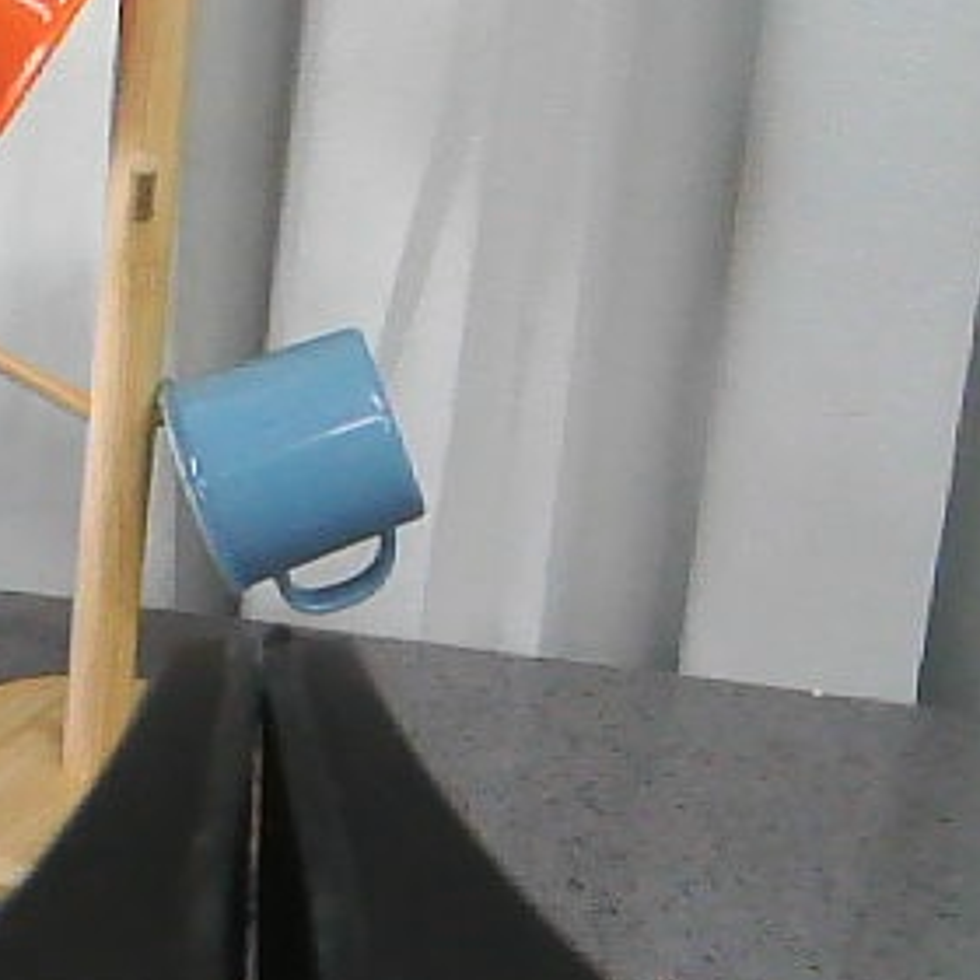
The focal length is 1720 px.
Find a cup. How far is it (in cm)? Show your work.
Pixel: (288, 449)
Endpoints: (195, 515), (404, 446)
Size in pixels = sqrt((404 - 195)**2 + (515 - 446)**2) = 220 px
Real size ~ 6.8 cm
Depth = focal length * real size / size in pixels = 1720 * 6.8 / 220 = 53.2 cm
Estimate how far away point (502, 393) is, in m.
0.69
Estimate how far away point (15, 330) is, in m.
0.71
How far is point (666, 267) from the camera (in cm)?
68.0
